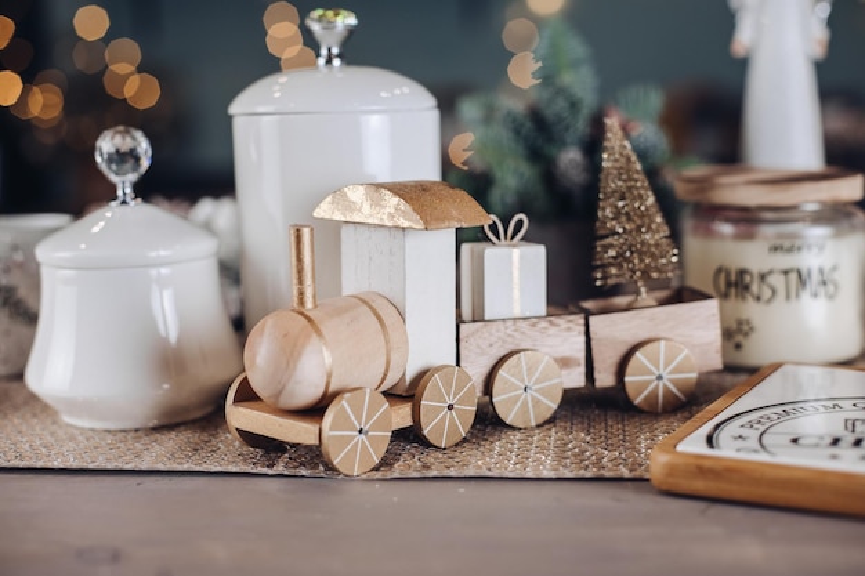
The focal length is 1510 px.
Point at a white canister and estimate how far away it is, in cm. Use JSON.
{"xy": [319, 156], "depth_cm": 80.5}
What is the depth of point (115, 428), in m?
0.79
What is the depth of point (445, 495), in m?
0.68
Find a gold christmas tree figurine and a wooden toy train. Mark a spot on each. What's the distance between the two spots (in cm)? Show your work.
Gold christmas tree figurine: pixel (629, 223), depth ≈ 83.1 cm
Wooden toy train: pixel (437, 347), depth ≈ 74.8 cm
Difference across the image ≈ 12.5 cm
Depth difference = 83.1 - 74.8 = 8.3 cm
Total distance = √(difference across the image² + depth difference²) = √(12.5² + 8.3²) = 15.0 cm
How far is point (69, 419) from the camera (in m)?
0.80
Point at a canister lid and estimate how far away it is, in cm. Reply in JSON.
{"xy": [330, 82], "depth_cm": 80.9}
